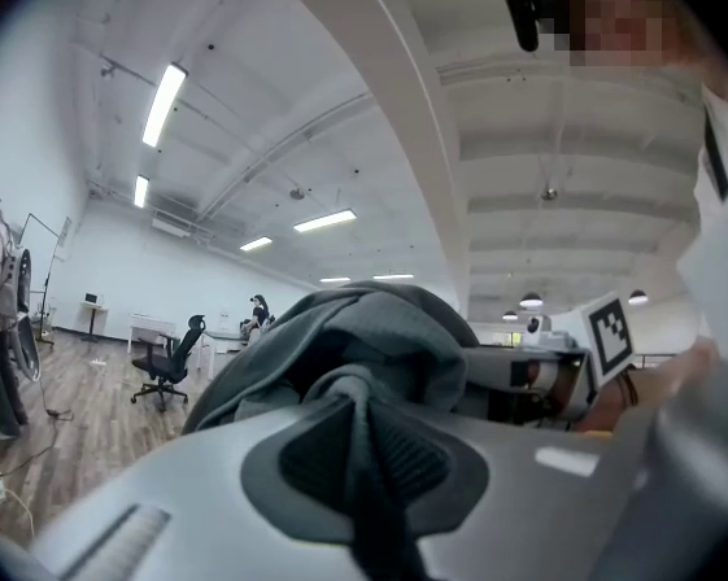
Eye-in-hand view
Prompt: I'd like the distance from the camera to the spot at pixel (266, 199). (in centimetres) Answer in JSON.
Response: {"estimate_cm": 364.3}

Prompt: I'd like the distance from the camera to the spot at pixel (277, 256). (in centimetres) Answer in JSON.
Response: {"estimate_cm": 570.2}

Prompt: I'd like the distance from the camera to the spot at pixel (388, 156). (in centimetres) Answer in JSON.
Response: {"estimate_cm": 254.4}

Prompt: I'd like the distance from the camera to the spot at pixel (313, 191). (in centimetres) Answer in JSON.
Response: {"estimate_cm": 344.2}

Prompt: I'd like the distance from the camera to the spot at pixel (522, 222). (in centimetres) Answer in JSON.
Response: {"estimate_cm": 334.0}

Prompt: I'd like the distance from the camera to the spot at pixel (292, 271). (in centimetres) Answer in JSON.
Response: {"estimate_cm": 612.9}

